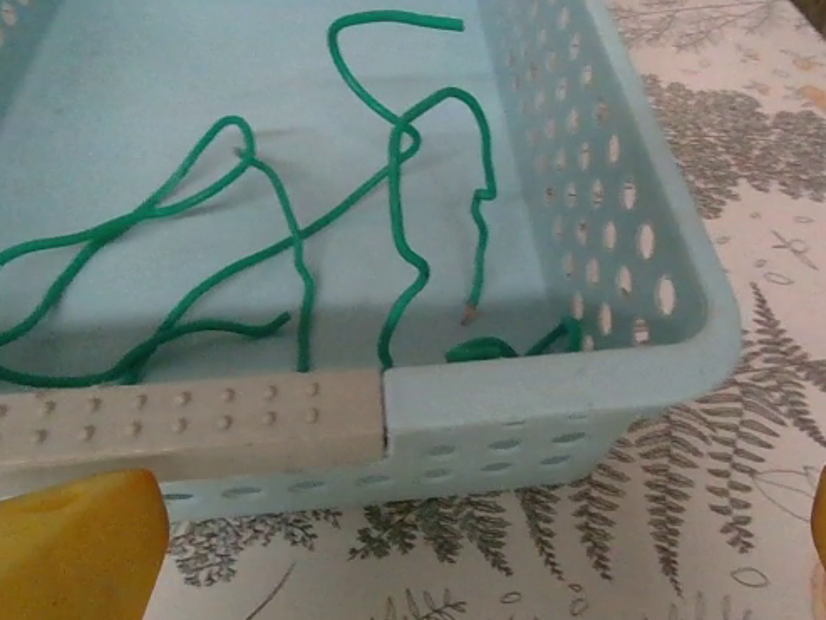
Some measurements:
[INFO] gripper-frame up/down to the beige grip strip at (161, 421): 0.9 cm up.
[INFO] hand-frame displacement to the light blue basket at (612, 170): 3.2 cm right, 2.1 cm up and 8.6 cm forward.
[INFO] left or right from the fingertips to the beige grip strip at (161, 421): Left.
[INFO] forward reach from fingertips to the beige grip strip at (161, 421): 0.7 cm.
